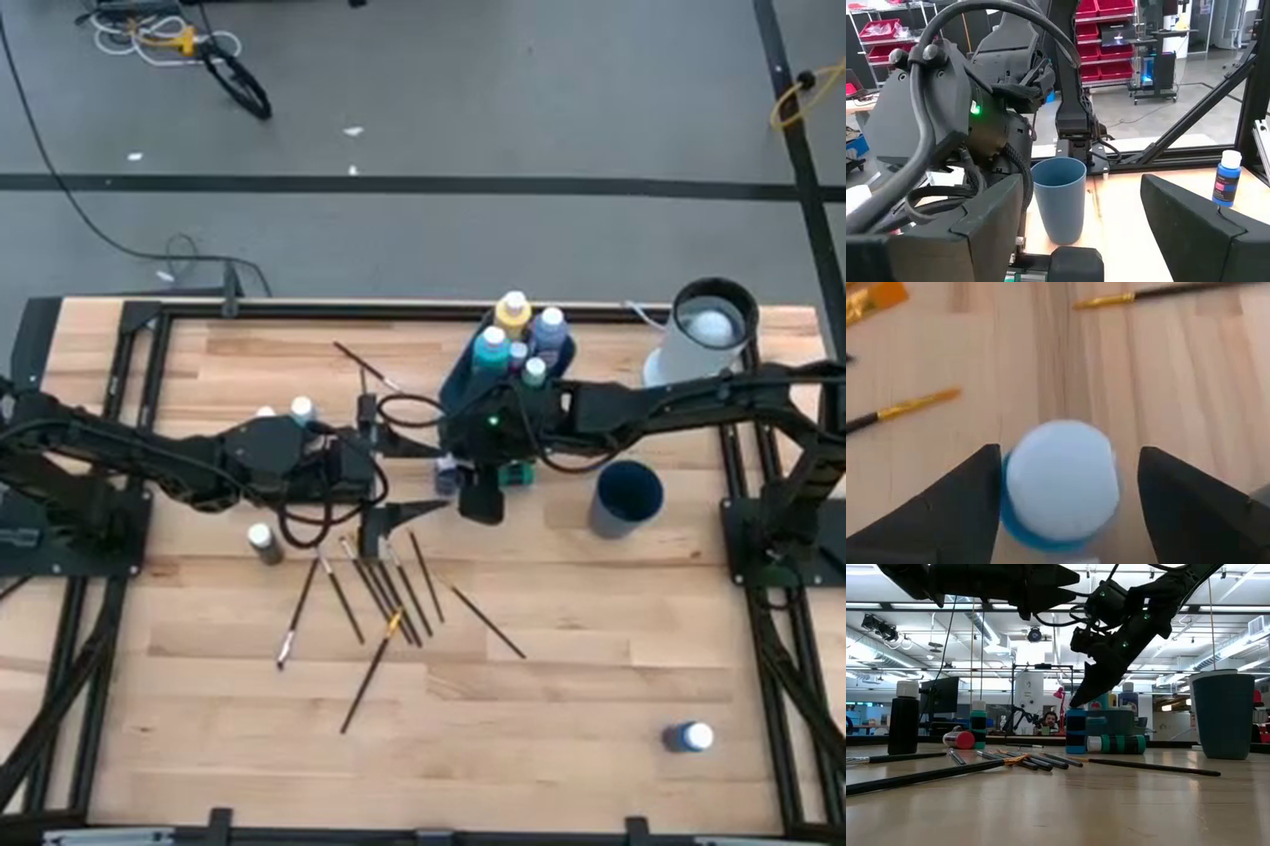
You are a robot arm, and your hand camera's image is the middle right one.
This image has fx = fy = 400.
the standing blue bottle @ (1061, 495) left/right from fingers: left: 0.5 cm
